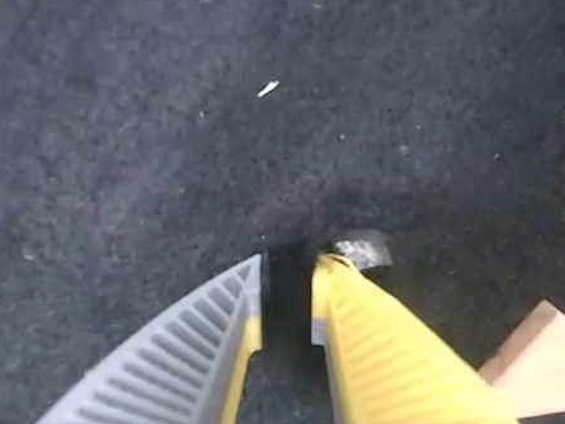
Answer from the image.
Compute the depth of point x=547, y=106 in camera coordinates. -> 117 mm
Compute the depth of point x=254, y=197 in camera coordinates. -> 121 mm
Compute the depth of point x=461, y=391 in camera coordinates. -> 89 mm
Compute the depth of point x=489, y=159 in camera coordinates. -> 120 mm
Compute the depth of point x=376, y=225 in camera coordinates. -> 124 mm
